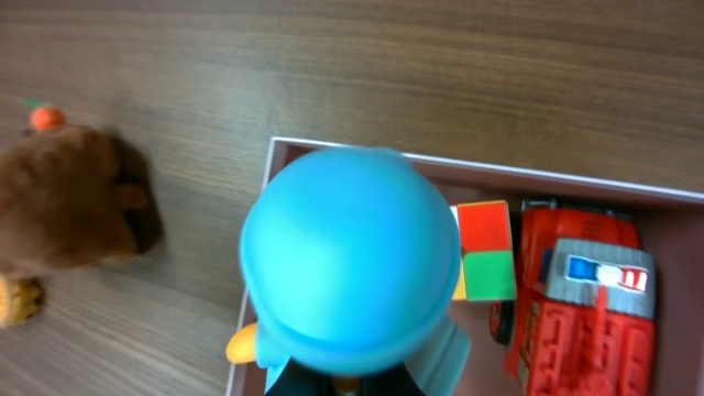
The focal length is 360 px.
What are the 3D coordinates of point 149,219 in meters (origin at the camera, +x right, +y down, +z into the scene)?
(-0.165, 0.019, 0.293)

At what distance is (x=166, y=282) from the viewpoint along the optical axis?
0.934 feet

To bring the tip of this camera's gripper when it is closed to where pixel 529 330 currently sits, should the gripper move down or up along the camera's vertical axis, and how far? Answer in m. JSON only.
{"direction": "down", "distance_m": 0.030}

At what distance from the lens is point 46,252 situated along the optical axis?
0.226 metres

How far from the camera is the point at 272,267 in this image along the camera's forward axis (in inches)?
2.86

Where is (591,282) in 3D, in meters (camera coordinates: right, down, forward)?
(0.106, 0.037, 0.155)

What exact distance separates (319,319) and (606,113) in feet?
0.785

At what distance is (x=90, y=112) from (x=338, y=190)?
339mm

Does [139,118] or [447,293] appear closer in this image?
[447,293]

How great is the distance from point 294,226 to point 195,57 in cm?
27.7

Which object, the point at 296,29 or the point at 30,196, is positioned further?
the point at 296,29

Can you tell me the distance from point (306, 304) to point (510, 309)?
6.57 inches

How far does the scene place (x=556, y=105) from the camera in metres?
0.228

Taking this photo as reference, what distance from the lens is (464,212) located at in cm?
18.9

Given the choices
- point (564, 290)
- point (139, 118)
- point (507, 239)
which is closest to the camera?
point (564, 290)

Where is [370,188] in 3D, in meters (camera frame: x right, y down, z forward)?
(0.004, -0.002, 0.075)

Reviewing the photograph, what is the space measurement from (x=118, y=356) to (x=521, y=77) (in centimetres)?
37.4

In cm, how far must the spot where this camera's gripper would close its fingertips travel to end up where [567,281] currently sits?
11.8

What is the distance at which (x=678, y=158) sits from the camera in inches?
8.30

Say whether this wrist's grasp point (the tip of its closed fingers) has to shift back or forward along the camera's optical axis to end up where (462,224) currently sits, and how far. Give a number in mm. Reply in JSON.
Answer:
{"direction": "forward", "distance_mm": 94}

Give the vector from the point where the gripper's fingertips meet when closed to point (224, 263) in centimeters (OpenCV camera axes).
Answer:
(-9.5, 1.6, 17.9)

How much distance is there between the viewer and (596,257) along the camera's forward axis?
157 mm

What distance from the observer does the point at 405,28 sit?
255 mm

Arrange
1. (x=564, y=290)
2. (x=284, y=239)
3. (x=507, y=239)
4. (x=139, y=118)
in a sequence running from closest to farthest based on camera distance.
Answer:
(x=284, y=239)
(x=564, y=290)
(x=507, y=239)
(x=139, y=118)

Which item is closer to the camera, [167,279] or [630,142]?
[630,142]

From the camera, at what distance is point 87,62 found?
32.0cm

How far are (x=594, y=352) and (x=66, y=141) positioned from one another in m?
0.339
